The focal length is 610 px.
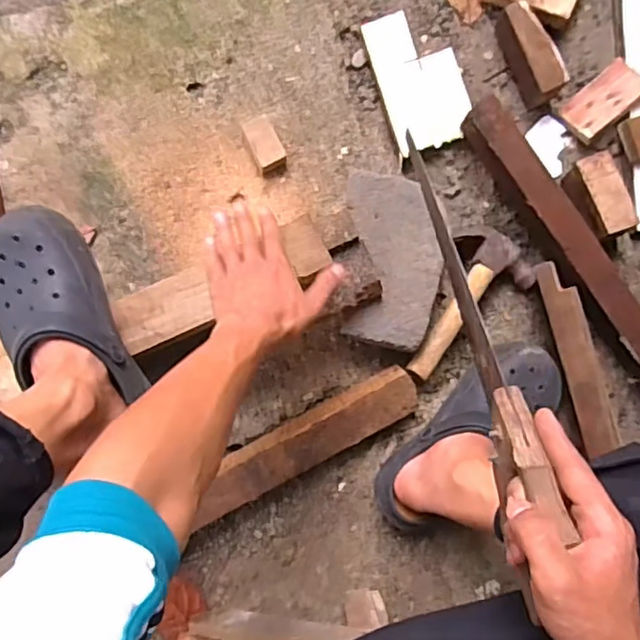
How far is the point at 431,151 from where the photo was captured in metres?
0.825

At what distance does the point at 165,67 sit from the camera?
0.824 m

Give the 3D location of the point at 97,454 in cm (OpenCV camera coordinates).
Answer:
(-12.5, 7.5, 32.2)

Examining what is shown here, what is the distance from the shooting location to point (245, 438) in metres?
0.776

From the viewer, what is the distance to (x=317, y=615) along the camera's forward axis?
772mm

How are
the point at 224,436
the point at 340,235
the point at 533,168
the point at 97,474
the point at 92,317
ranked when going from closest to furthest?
the point at 97,474 < the point at 224,436 < the point at 92,317 < the point at 340,235 < the point at 533,168

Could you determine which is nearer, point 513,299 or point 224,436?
point 224,436

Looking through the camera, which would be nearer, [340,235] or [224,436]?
[224,436]

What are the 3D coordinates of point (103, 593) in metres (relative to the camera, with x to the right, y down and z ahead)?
(-0.098, 0.123, 0.255)

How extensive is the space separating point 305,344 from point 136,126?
365 millimetres

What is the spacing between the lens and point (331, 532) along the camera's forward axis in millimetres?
789

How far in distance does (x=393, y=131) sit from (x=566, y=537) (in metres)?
0.584

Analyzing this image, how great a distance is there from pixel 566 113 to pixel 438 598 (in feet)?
2.092

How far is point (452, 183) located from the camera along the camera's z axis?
2.753 feet

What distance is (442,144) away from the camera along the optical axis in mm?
825

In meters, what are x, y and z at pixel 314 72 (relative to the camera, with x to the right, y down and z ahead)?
(-0.012, -0.319, 0.829)

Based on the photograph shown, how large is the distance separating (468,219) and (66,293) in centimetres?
51.7

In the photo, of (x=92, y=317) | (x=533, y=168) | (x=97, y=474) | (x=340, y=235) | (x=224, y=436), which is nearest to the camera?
(x=97, y=474)

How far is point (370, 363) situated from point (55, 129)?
521 mm

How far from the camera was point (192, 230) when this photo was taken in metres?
0.804

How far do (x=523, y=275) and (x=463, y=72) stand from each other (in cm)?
27.2

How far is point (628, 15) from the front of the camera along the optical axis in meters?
0.829
